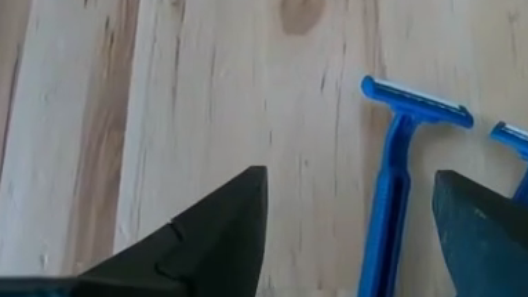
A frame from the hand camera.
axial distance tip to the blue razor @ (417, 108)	5 cm
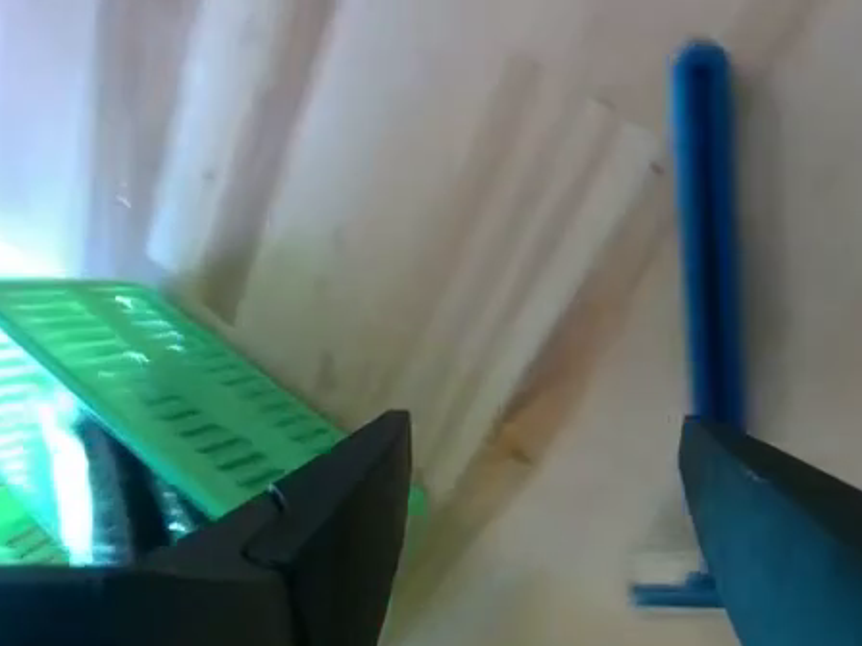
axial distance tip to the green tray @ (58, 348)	6 cm
